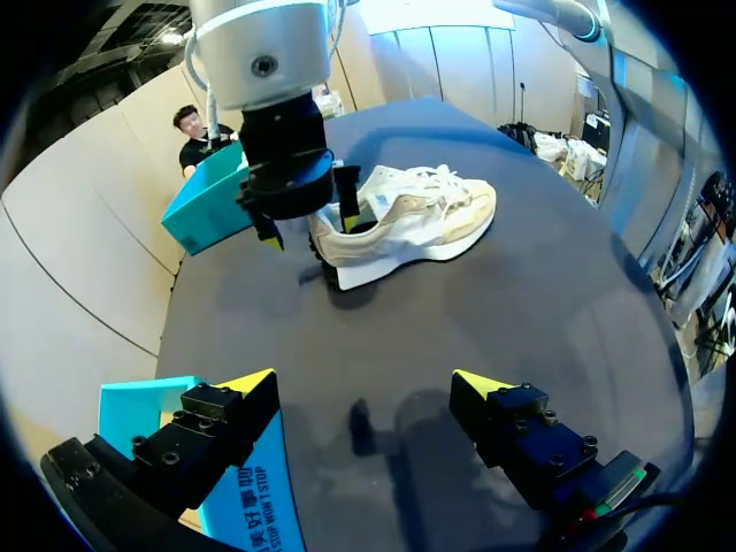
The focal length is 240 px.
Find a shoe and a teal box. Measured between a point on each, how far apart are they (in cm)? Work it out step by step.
Shoe: at (428, 213), depth ≈ 28.3 cm
Teal box: at (202, 215), depth ≈ 45.5 cm
Offset across the image ≈ 45.6 cm
Depth offset = 45.5 - 28.3 = 17.2 cm
Distance = √(offset across the image² + depth offset²) = √(45.6² + 17.2²) = 48.7 cm
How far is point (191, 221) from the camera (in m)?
0.455
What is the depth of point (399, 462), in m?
0.203
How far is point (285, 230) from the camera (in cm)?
46.9
